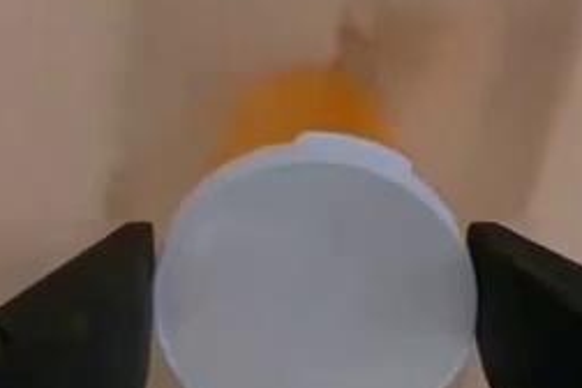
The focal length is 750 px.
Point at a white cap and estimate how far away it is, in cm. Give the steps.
Position in the image: (312, 269)
Edges: (163, 346), (460, 242)
Size in pixels = √((460 - 163)² + (346 - 242)²) = 315 px
True size ≈ 4.3 cm
Distance from the camera = focal length × true size / size in pixels = 750 × 4.3 / 315 = 10.2 cm
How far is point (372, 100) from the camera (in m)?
0.161
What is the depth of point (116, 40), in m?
0.162
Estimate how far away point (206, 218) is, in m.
0.099
